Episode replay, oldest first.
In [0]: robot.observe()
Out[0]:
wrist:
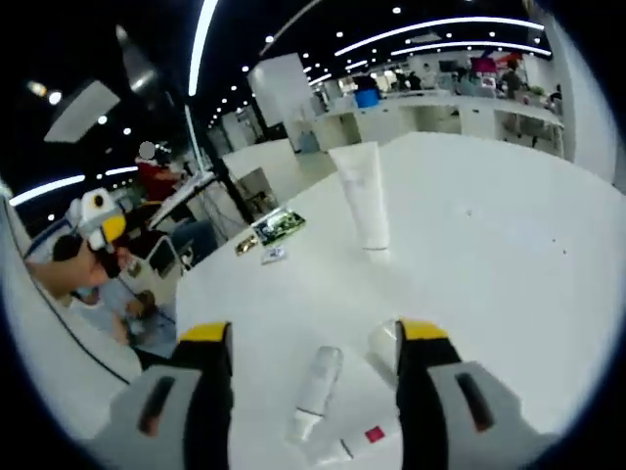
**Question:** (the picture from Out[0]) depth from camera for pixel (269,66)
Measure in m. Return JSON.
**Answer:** {"answer_m": 3.2}

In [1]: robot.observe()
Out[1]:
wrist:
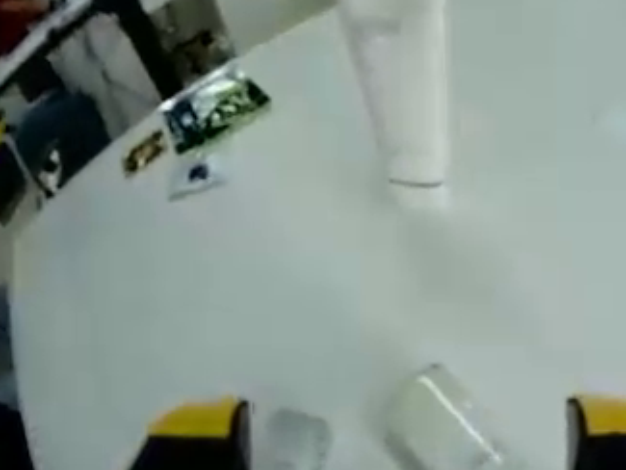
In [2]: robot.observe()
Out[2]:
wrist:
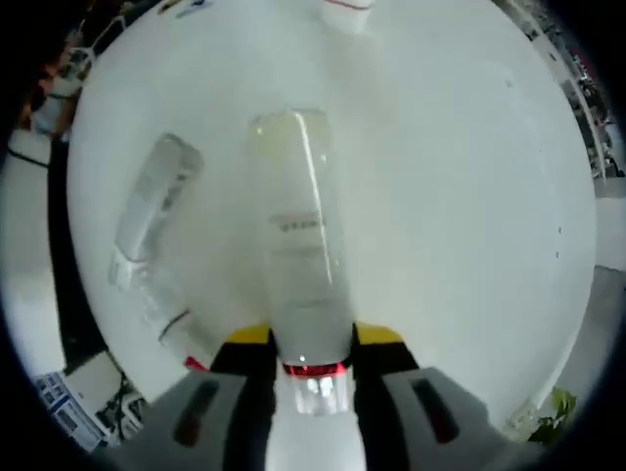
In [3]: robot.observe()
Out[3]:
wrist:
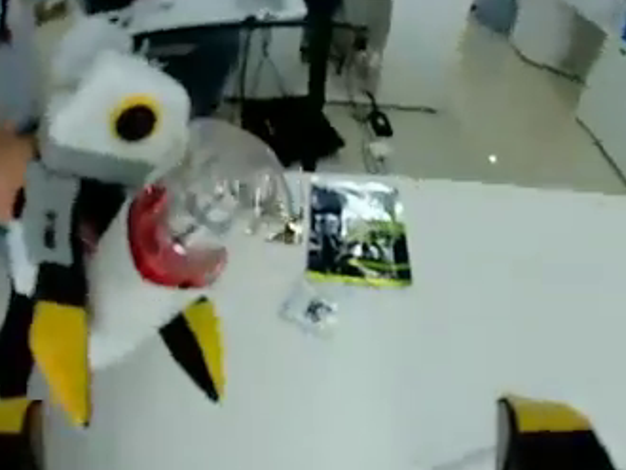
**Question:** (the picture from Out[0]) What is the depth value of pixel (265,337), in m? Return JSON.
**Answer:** {"answer_m": 0.3}

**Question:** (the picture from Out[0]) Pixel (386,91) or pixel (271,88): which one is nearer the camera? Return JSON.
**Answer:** {"answer": "pixel (271,88)"}

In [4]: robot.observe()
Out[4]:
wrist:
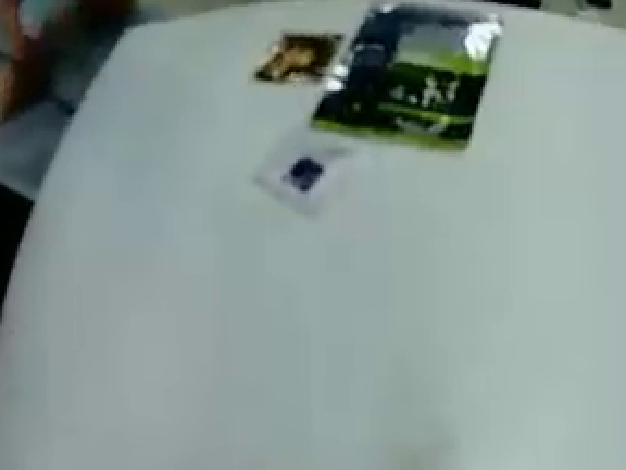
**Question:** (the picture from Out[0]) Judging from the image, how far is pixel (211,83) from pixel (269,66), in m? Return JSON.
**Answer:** {"answer_m": 1.4}

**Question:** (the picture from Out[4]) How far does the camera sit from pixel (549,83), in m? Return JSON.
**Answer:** {"answer_m": 0.3}

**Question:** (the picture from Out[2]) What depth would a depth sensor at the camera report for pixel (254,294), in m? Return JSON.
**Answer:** {"answer_m": 0.1}

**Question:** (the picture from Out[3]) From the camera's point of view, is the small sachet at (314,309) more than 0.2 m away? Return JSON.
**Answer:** {"answer": true}

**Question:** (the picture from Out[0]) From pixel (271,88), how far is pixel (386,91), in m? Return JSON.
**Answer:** {"answer_m": 2.8}

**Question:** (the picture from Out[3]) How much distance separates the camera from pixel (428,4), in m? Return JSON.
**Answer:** {"answer_m": 1.6}

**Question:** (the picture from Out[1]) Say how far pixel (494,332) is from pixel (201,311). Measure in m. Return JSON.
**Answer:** {"answer_m": 0.2}

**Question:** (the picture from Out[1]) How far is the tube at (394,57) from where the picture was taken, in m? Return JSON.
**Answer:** {"answer_m": 0.2}

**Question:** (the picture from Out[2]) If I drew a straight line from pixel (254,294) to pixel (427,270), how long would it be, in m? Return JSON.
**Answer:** {"answer_m": 0.1}

